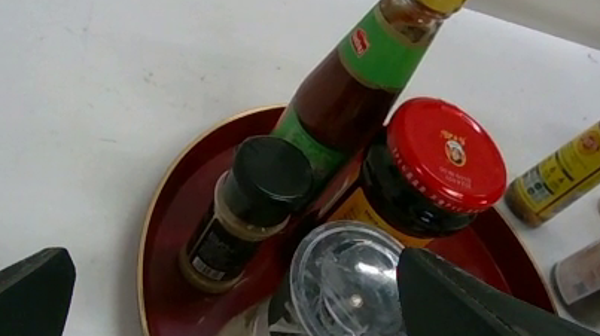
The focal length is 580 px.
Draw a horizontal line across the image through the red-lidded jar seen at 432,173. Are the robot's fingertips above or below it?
below

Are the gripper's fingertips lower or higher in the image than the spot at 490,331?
higher

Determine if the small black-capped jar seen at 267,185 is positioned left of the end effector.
no

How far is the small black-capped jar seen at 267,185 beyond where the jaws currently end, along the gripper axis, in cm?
9 centimetres

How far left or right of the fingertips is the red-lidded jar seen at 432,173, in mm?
89 millimetres right

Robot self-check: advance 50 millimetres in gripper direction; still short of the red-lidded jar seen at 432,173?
yes

